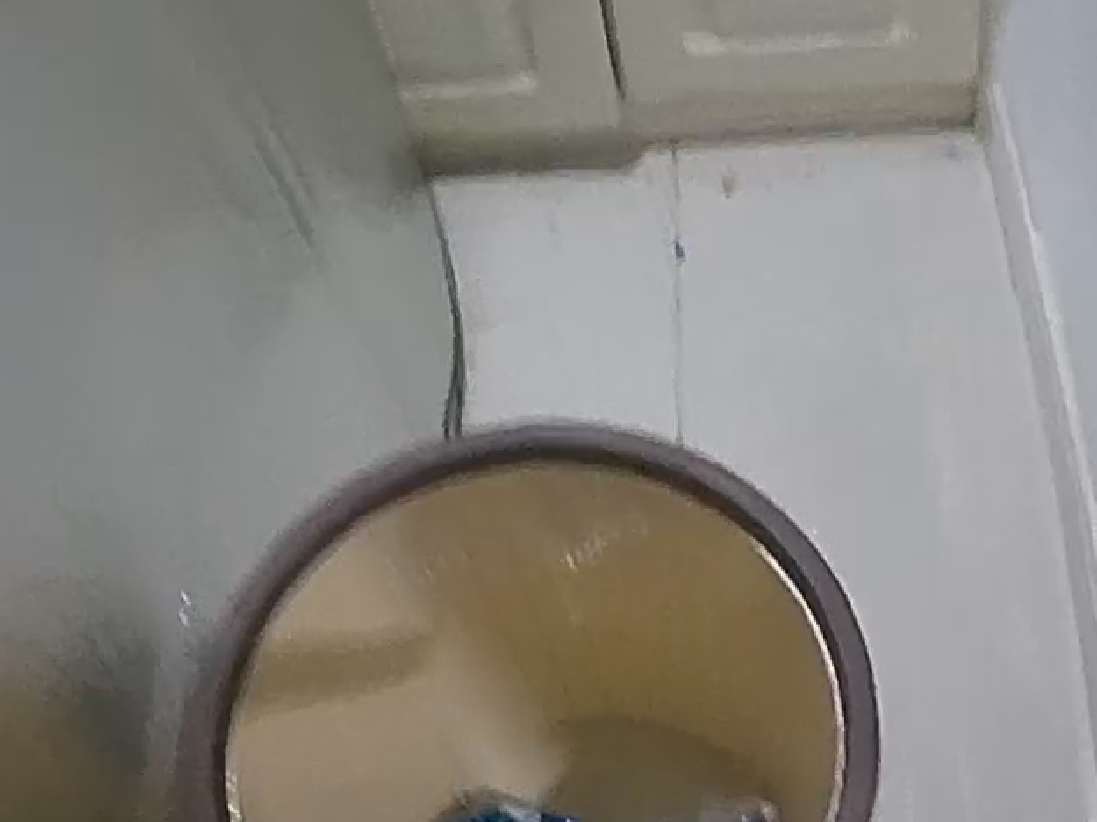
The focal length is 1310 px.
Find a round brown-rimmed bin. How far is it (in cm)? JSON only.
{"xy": [566, 615], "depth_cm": 59.4}
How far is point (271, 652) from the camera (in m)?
0.48
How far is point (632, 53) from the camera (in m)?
1.15
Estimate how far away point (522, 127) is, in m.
1.22
